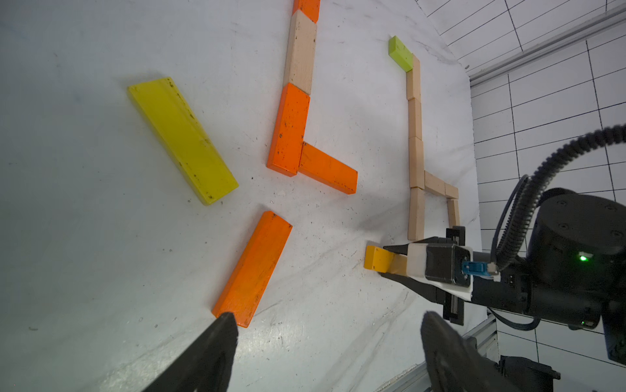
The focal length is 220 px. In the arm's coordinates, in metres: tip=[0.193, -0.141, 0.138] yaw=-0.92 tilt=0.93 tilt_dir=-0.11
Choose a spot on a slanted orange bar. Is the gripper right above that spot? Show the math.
Slanted orange bar: pixel (240, 298)
Where the gripper would land: (229, 281)
Error right in the picture ≈ 0.008 m
Error up in the picture ≈ -0.013 m
Picture right, in the arm's axes = (cos(yaw), sin(yaw)) = (cos(-0.92), sin(-0.92)) = (0.606, -0.796)
Picture up, in the arm's axes = (-sin(yaw), cos(yaw)) = (0.796, 0.606)
Move = error right * picture right + error up * picture up = 0.008 * (0.606, -0.796) + (-0.013) * (0.796, 0.606) = (-0.005, -0.014) m
Target = tip + move = (0.193, -0.141) + (-0.005, -0.014) = (0.188, -0.155) m
Distance to move = sqrt((-0.005)^2 + (-0.014)^2) = 0.015 m
Lined up (within 0.02 m)? 0.015 < 0.02, so yes
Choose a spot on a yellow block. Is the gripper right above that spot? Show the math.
Yellow block: pixel (157, 97)
Where the gripper would land: (229, 281)
Error right in the picture ≈ -0.059 m
Error up in the picture ≈ 0.123 m
Picture right, in the arm's axes = (cos(yaw), sin(yaw)) = (cos(-0.92), sin(-0.92)) = (0.606, -0.796)
Picture up, in the arm's axes = (-sin(yaw), cos(yaw)) = (0.796, 0.606)
Move = error right * picture right + error up * picture up = -0.059 * (0.606, -0.796) + 0.123 * (0.796, 0.606) = (0.062, 0.122) m
Target = tip + move = (0.193, -0.141) + (0.062, 0.122) = (0.255, -0.019) m
Distance to move = sqrt(0.062^2 + 0.122^2) = 0.137 m
Lined up (within 0.02 m)? 0.137 >= 0.02, so no
